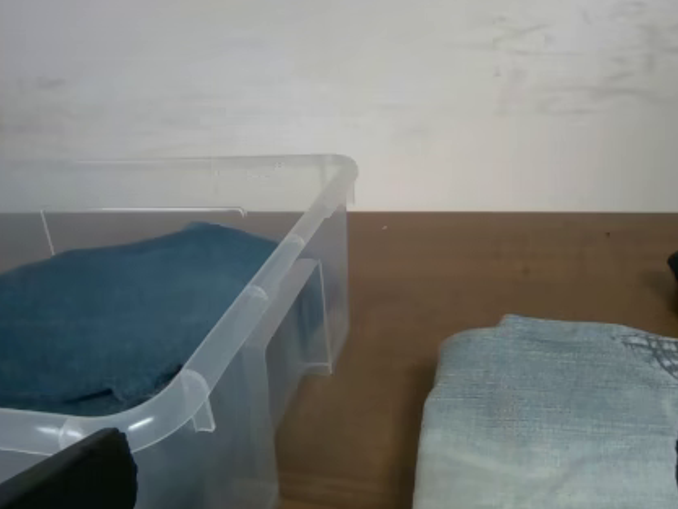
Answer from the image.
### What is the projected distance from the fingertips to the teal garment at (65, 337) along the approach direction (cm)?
21.2 cm

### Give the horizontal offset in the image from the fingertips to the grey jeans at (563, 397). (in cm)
right: 9.2 cm

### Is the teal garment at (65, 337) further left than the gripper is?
yes

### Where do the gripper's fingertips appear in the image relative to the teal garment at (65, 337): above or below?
below

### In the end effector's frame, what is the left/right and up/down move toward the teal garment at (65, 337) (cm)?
left: 20.5 cm, down: 11.1 cm

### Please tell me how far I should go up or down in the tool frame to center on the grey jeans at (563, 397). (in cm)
down: 10.6 cm

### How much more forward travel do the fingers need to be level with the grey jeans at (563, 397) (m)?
0.149 m

